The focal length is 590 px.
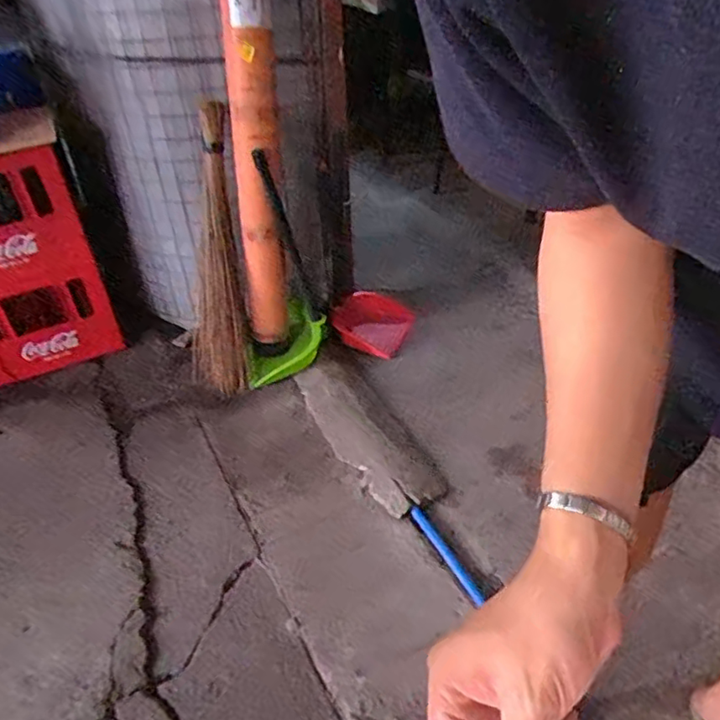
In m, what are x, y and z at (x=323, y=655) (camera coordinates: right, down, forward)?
(-0.066, 0.535, 1.075)

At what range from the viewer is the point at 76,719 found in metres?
1.006

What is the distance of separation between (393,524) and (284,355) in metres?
0.633

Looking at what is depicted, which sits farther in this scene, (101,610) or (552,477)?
(101,610)

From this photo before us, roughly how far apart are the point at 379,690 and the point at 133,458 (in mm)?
850

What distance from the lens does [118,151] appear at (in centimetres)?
154.8

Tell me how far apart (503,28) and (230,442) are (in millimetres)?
1322

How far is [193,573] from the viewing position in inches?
47.70

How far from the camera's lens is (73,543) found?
1.255 metres

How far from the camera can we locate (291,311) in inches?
66.55

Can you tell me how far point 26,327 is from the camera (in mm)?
1825

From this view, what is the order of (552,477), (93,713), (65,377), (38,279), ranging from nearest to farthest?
1. (552,477)
2. (93,713)
3. (38,279)
4. (65,377)

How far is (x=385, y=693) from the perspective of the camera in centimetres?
100.5

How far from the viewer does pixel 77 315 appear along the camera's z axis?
1.763 metres

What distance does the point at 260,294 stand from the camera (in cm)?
158.4

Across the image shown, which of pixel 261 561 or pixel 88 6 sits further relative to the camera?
pixel 88 6

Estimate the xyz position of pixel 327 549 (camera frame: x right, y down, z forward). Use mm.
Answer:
(-67, 394, 1238)

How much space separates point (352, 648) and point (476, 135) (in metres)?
0.995

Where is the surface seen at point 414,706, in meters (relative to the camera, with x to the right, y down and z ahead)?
(0.092, 0.577, 0.991)

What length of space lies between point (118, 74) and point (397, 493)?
120.4 cm

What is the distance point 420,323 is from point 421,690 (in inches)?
42.40

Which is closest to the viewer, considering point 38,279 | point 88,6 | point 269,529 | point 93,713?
point 93,713
